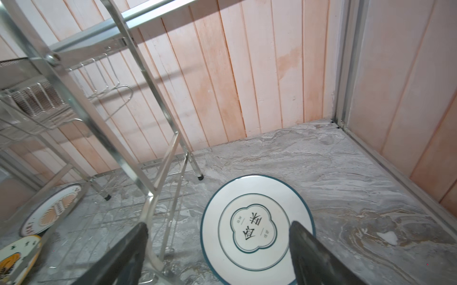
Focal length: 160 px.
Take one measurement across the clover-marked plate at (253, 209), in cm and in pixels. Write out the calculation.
Physical size ~ 19.5 cm
Edge pixels: (200, 228), (314, 230)
Size in the image = sqrt((314 - 200)**2 + (230 - 228)**2) = 114 px
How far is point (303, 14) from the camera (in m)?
0.38
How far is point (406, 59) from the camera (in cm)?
28.8
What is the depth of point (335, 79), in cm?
44.6
